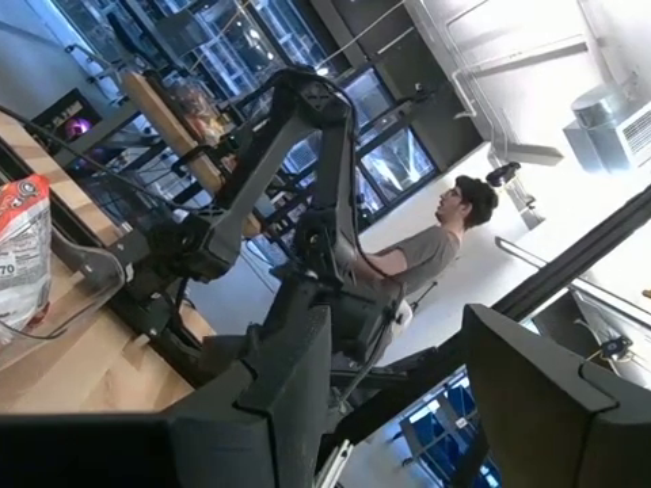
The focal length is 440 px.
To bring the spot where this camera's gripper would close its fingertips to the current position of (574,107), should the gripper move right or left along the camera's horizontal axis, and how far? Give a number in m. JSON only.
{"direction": "right", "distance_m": 1.714}

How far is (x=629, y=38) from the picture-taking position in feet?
8.83

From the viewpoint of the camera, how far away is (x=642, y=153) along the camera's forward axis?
8.985 ft

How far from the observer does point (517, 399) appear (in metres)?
0.07

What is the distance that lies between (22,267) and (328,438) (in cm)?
49.7

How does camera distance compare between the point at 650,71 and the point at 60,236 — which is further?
the point at 650,71

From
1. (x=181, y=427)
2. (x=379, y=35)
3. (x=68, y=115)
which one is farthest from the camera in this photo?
(x=379, y=35)

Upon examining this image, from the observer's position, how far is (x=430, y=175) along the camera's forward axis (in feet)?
15.90

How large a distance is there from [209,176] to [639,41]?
2804 mm

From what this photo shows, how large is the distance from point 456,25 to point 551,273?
14.777 ft

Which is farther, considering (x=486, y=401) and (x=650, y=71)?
(x=650, y=71)

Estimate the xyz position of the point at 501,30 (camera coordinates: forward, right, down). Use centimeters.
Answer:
(383.3, 158.5, -192.7)

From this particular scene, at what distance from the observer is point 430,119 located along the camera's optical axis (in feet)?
16.27

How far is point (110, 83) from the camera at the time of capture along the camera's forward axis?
3.89m

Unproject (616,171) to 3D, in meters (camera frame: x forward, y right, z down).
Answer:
(2.922, 2.054, -0.514)

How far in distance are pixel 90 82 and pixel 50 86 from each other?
0.74m

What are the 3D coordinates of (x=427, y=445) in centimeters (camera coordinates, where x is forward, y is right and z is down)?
(464.3, 111.3, 218.3)

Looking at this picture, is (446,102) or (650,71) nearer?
(650,71)

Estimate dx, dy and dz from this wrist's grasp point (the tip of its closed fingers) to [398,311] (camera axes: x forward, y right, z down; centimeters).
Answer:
(37.8, 6.2, 5.5)

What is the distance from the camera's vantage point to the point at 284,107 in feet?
2.02

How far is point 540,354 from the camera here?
0.242 ft

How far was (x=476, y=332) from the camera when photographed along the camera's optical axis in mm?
94

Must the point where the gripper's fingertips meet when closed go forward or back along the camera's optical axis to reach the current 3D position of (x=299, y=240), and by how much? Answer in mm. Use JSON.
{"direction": "forward", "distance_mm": 397}

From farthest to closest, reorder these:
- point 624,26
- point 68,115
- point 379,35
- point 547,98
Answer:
point 379,35
point 547,98
point 624,26
point 68,115

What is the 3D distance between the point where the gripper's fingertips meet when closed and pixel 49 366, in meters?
0.43

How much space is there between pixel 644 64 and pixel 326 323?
3.54m

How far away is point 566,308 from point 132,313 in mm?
5460
